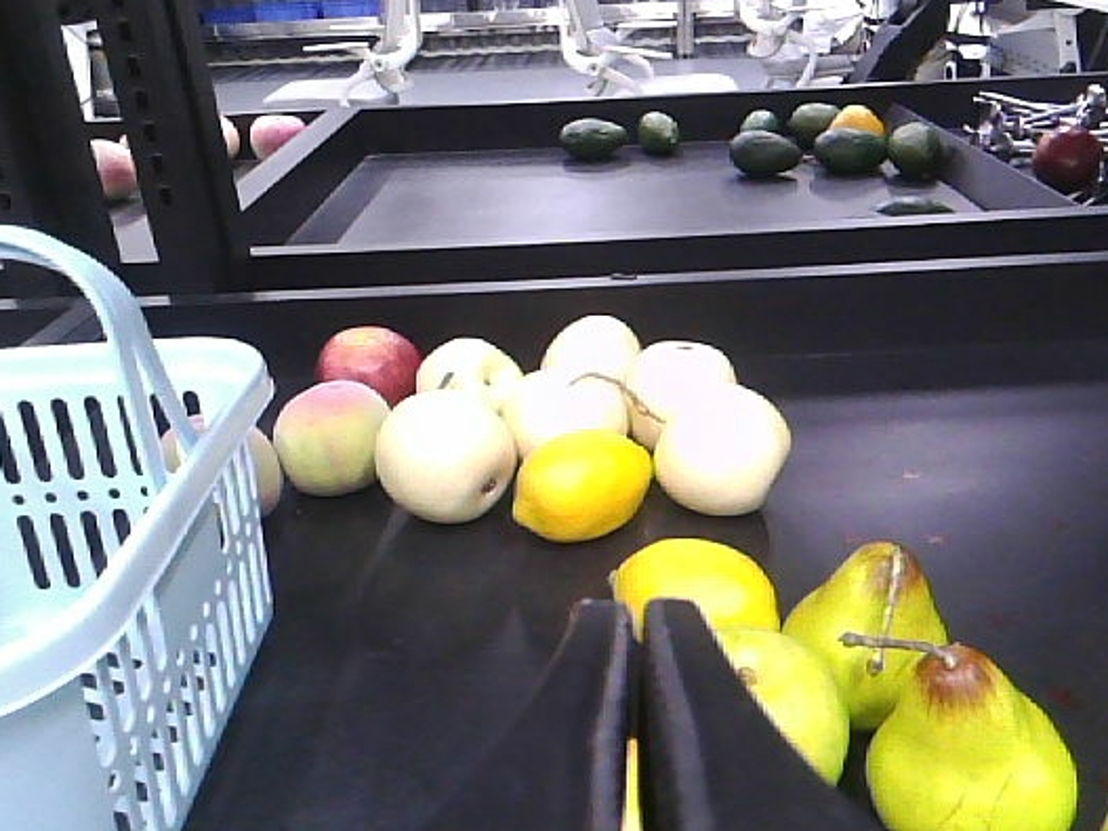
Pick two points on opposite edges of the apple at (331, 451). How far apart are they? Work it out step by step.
Real size ~ 7.7 cm
Opposite edges: (331, 381), (331, 495)
Size in pixels = 495 - 381 = 114 px
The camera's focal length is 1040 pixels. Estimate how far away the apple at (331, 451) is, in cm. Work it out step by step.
Distance from the camera = focal length * real size / size in pixels = 1040 * 7.7 / 114 = 70.2 cm
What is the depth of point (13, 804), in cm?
33.5
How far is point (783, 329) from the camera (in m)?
0.867
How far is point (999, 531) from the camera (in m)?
0.624
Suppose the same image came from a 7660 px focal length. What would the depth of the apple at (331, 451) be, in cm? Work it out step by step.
Distance from the camera = focal length * real size / size in pixels = 7660 * 7.7 / 114 = 517.4 cm
